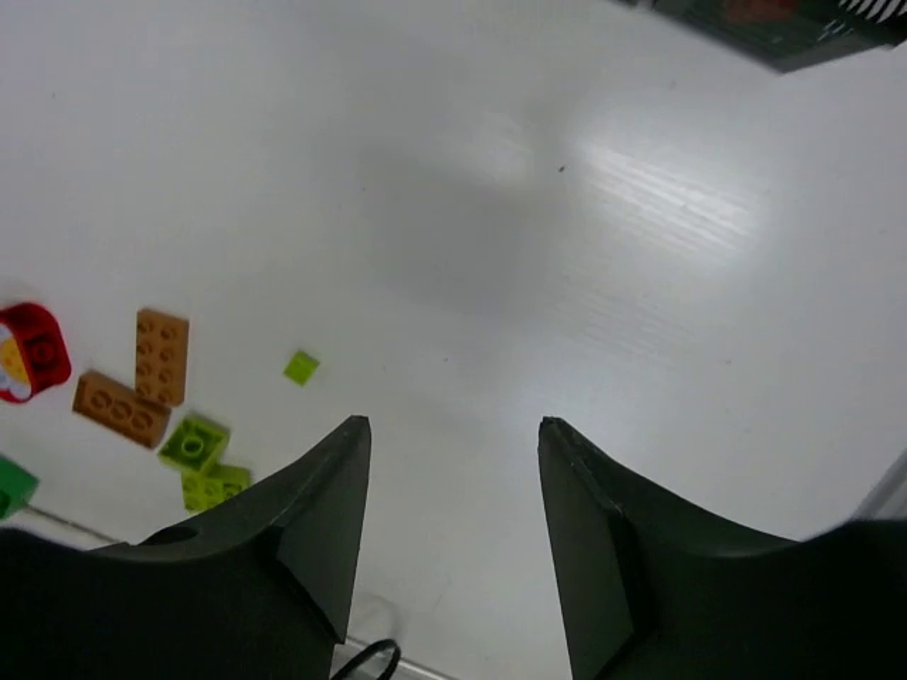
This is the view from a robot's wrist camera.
**if the hand moves 300 millimetres straight ahead, does it still fall short of the orange-brown bricks
(Y/N)**
N.

**How much more must the gripper move forward for its fingers to be level with the black bins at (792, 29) in millimeters?**
146 millimetres.

**how much do we shift the wrist sideways to center the fingers on the orange-brown bricks
In millimeters, please.**
196 millimetres to the left.

